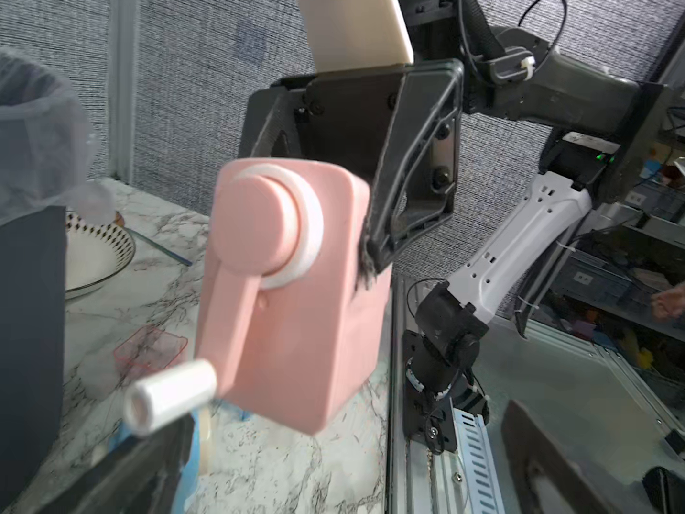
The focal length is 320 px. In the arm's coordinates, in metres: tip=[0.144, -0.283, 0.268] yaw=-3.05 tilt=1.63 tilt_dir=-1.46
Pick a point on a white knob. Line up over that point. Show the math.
White knob: at (168, 397)
Going straight down, the gripper lands at: (341, 414)
Offset right in the picture ≈ -0.043 m
Offset up in the picture ≈ -0.014 m (as if seen from straight overhead; perspective puts the point's pixel above the landing spot)
Picture right, in the arm's axes = (cos(yaw), sin(yaw)) = (cos(-3.05), sin(-3.05)) = (-0.996, -0.091)
Picture up, in the arm's axes = (-sin(yaw), cos(yaw)) = (0.091, -0.996)
Move = offset right · picture right + offset up · picture up = -0.043 · (-0.996, -0.091) + (-0.014) · (0.091, -0.996) = (0.042, 0.018) m
Goal = tip + move = (0.144, -0.283) + (0.042, 0.018) = (0.186, -0.265) m
Distance to move = √(0.042² + 0.018²) = 0.046 m
Lined up before the move (within 0.02 m)? 0.046 ≥ 0.02, so no
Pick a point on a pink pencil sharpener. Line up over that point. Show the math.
Pink pencil sharpener: at (293, 297)
Going straight down, the gripper lands at: (341, 414)
Offset right in the picture ≈ -0.022 m
Offset up in the picture ≈ 0.012 m
Picture right, in the arm's axes = (cos(yaw), sin(yaw)) = (cos(-3.05), sin(-3.05)) = (-0.996, -0.091)
Picture up, in the arm's axes = (-sin(yaw), cos(yaw)) = (0.091, -0.996)
Move = offset right · picture right + offset up · picture up = -0.022 · (-0.996, -0.091) + 0.012 · (0.091, -0.996) = (0.023, -0.010) m
Goal = tip + move = (0.144, -0.283) + (0.023, -0.010) = (0.167, -0.293) m
Distance to move = √(0.023² + (-0.010)²) = 0.025 m
Lined up before the move (within 0.02 m)? 0.025 ≥ 0.02, so no
